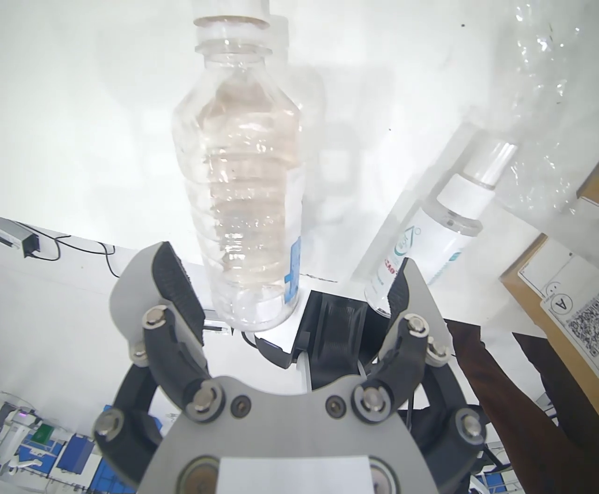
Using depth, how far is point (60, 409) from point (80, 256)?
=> 102.5 in
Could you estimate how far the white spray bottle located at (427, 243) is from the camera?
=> 5.6 in
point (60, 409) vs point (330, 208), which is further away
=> point (60, 409)
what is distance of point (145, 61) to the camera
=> 4.6 in
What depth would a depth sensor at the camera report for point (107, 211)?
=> 7.1 in
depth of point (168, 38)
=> 4.4 in
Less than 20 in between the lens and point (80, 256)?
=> no
